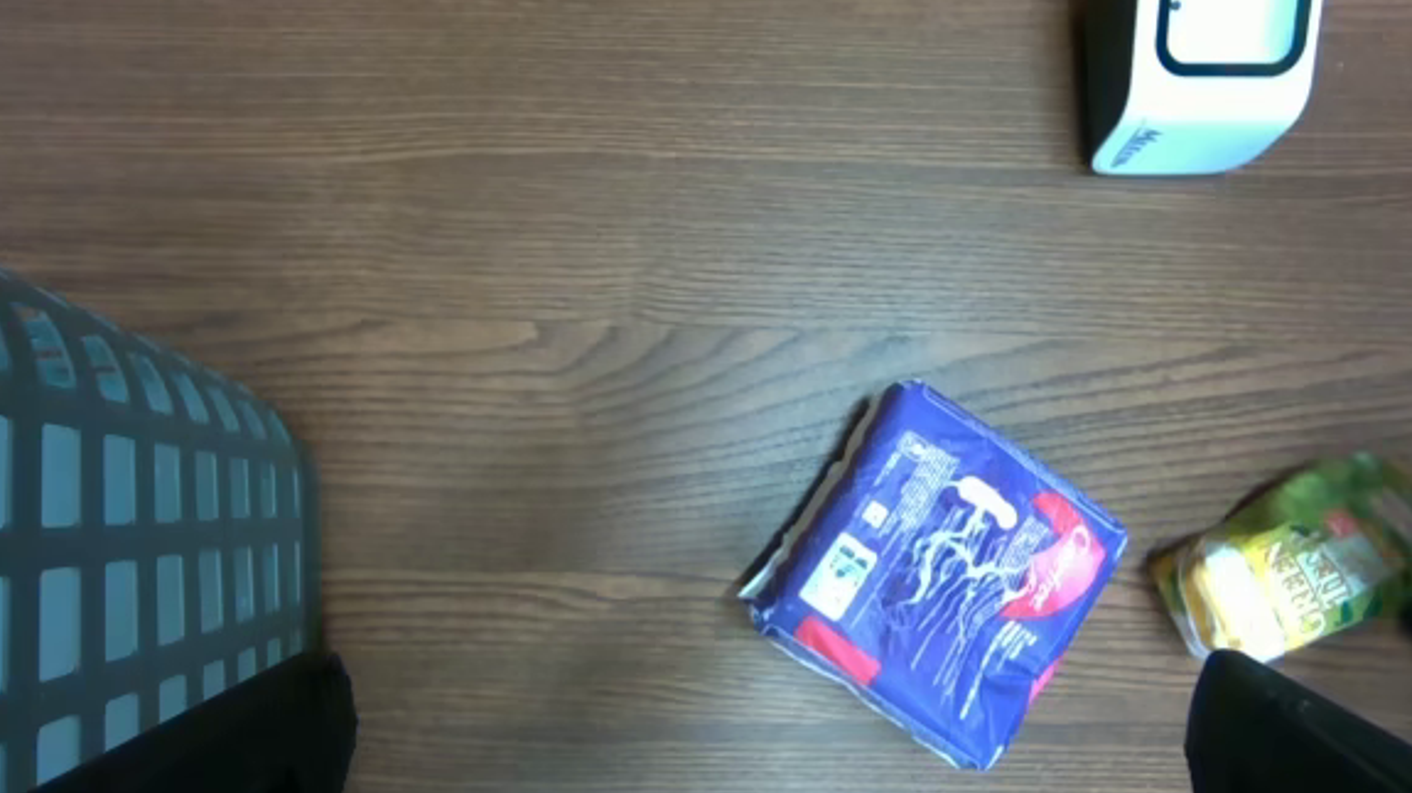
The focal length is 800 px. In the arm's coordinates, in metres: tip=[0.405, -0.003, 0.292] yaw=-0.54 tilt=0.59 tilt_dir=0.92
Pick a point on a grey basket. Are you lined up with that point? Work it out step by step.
Grey basket: at (141, 470)
Going straight down, the gripper lands at: (706, 562)
Gap right in the picture ≈ -0.169 m
Gap up in the picture ≈ 0.033 m
Picture right, in the arm's axes = (cos(yaw), sin(yaw)) = (cos(-0.54), sin(-0.54)) = (0.858, -0.514)
Picture up, in the arm's axes = (-sin(yaw), cos(yaw)) = (0.514, 0.858)
Move = gap right * picture right + gap up * picture up = -0.169 * (0.858, -0.514) + 0.033 * (0.514, 0.858) = (-0.128, 0.115) m
Target = tip + move = (0.405, -0.003) + (-0.128, 0.115) = (0.277, 0.112) m
Distance to move = sqrt((-0.128)^2 + 0.115^2) = 0.172 m
Lined up (within 0.02 m)? 0.172 >= 0.02, so no
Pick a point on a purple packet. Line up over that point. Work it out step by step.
Purple packet: at (927, 590)
Going straight down, the gripper lands at: (706, 562)
Gap right in the picture ≈ 0.092 m
Gap up in the picture ≈ -0.008 m
Picture right, in the arm's axes = (cos(yaw), sin(yaw)) = (cos(-0.54), sin(-0.54)) = (0.858, -0.514)
Picture up, in the arm's axes = (-sin(yaw), cos(yaw)) = (0.514, 0.858)
Move = gap right * picture right + gap up * picture up = 0.092 * (0.858, -0.514) + (-0.008) * (0.514, 0.858) = (0.075, -0.054) m
Target = tip + move = (0.405, -0.003) + (0.075, -0.054) = (0.480, -0.057) m
Distance to move = sqrt(0.075^2 + (-0.054)^2) = 0.092 m
Lined up before moving (within 0.02 m)? 0.092 >= 0.02, so no
